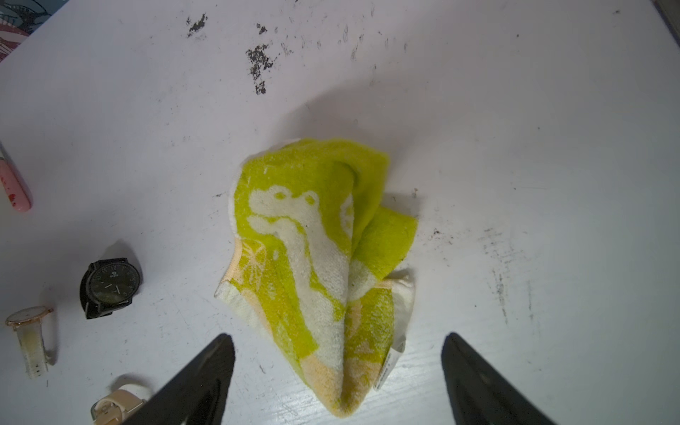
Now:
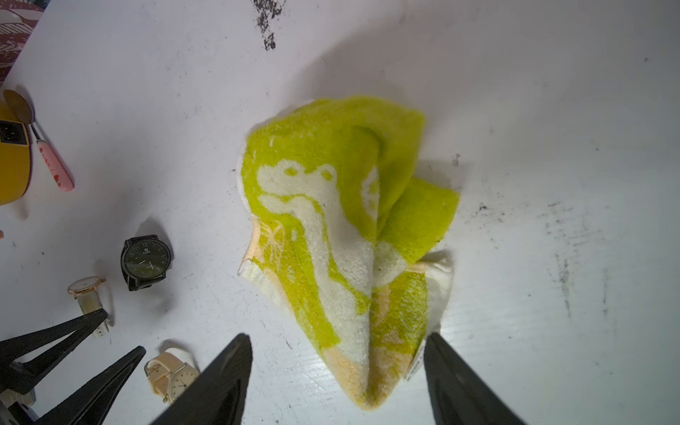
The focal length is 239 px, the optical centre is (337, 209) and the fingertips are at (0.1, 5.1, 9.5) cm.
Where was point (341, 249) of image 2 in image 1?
[322, 262]
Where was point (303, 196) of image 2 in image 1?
[287, 218]
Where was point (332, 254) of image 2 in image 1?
[314, 267]
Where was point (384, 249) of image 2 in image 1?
[357, 266]
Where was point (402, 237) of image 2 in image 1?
[372, 255]
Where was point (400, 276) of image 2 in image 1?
[370, 291]
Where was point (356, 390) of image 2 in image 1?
[331, 395]
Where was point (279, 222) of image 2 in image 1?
[262, 243]
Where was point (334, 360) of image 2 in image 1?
[311, 368]
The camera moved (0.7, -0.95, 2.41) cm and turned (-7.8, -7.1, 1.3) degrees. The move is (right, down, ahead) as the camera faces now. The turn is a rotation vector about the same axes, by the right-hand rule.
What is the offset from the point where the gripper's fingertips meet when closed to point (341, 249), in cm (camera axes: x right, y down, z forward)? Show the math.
Match in image 1: (322, 262)
Lens distortion: small, but non-square pixels can throw off triangulation
Depth by eye: about 12.4 cm
Right of the camera: about 0.2 cm
Down from the camera: about 1.9 cm
Offset = (right, down, depth) - fingertips = (0.2, 1.9, 12.4) - (0.1, 5.1, 9.5) = (0.1, -3.2, 2.9) cm
Would closing now pinch that exact spot? no
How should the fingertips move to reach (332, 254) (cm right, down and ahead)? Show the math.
Match in image 1: (314, 267)
Lens distortion: small
Without the rotation = (314, 267) rotated by (7.8, 7.1, -1.3) degrees = (345, 233)
Shift in y = 233 - 254 = -21 px
Pixels from centre = 233 - 209 = 24 px
Depth = (focal length * move down - pixels from centre * move ahead) / shift = (239 * (-0.95) - 24 * 2.41) / (-21) = (-227.05 - 57.84) / (-21) = -284.89 / (-21) = 13.6 cm
Right of the camera: about -0.3 cm
Down from the camera: about 2.4 cm
Offset = (right, down, depth) - fingertips = (-0.3, 2.4, 13.6) - (0.1, 5.1, 9.5) = (-0.4, -2.7, 4.1) cm
Would closing now pinch that exact spot? no
